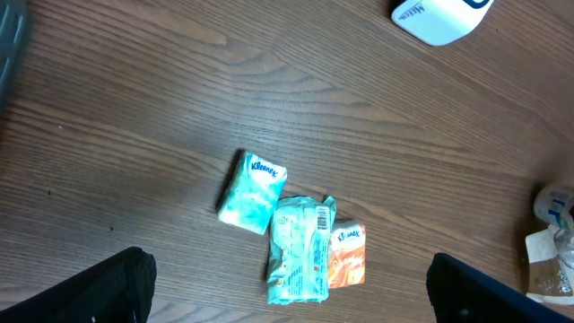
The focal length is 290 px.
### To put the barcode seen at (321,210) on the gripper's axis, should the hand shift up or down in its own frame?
down

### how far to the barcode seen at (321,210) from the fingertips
about 23.9 cm

